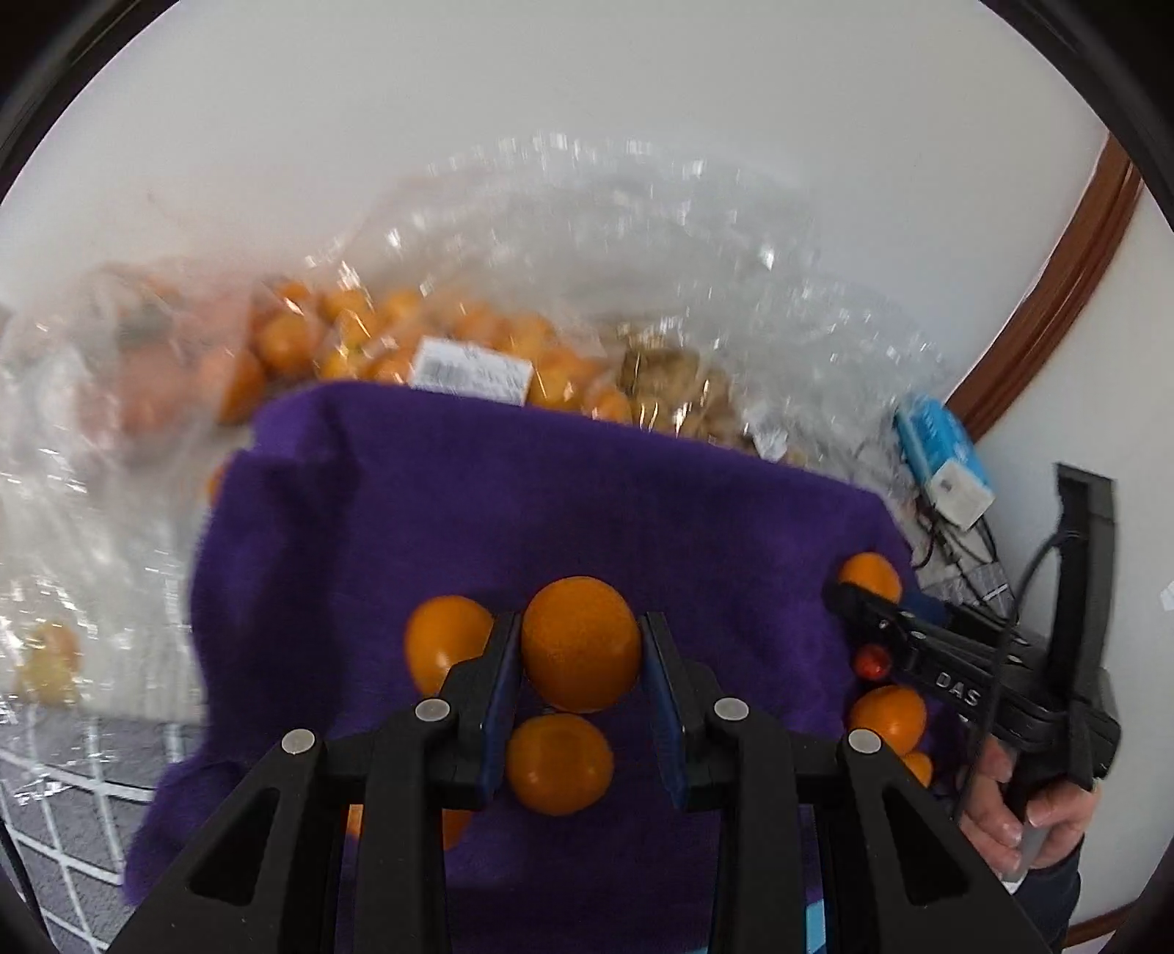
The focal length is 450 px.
Q: Tell me the width of the fruit at (580, 637) in the real world.
A: I'd estimate 0.029 metres.
Q: which one is more distant the purple cloth at (368, 501) or the fruit at (580, 637)
A: The purple cloth is more distant.
Q: need distance the fruit at (580, 637) to the purple cloth at (368, 501)
A: roughly 0.114 metres
